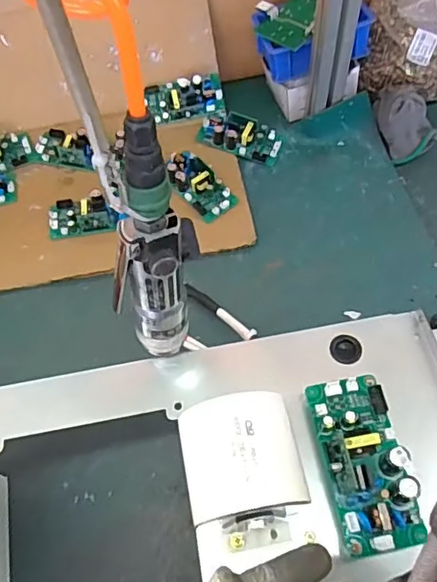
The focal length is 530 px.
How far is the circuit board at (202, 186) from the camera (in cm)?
70.6
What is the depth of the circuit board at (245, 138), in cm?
74.6
